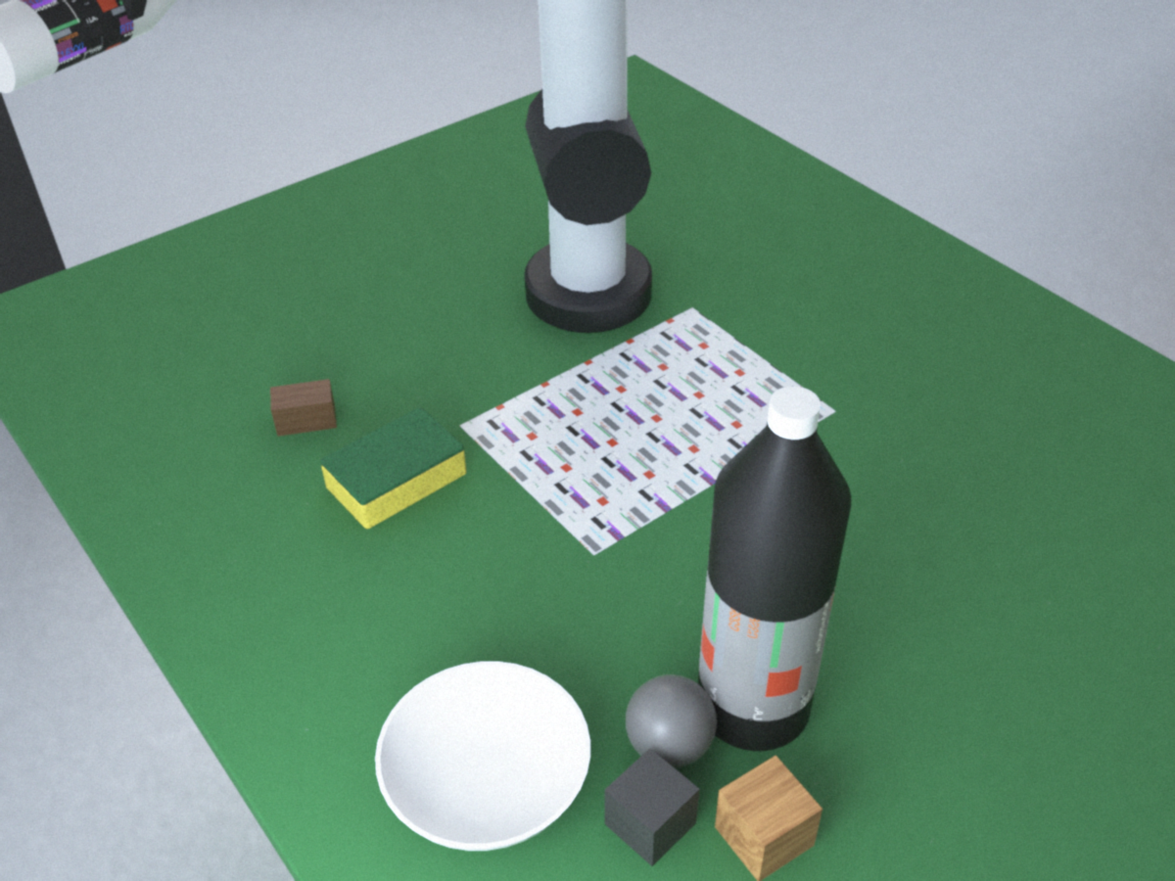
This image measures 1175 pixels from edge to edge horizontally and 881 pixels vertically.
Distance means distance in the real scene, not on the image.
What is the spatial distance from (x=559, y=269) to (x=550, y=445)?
214 mm

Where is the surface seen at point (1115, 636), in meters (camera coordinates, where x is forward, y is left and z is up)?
(1.002, -0.427, -0.159)

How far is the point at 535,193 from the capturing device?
1.488 metres

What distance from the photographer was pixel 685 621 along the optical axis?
1018mm

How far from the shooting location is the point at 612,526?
1.095m

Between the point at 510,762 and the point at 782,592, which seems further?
the point at 510,762

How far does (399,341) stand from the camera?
4.223 ft

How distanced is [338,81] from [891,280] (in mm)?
2116

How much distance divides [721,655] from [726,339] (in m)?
0.486

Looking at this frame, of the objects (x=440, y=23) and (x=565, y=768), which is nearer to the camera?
(x=565, y=768)

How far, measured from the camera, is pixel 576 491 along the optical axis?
112.6cm

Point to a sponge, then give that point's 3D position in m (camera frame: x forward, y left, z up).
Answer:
[394, 467], at (1.101, 0.172, -0.024)

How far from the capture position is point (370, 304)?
4.372ft

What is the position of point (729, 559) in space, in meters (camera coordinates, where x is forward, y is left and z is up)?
(0.803, -0.092, -0.077)

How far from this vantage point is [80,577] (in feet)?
6.352

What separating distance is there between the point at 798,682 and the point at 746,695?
0.038 metres

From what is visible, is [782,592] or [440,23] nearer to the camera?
[782,592]

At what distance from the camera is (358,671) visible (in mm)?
986
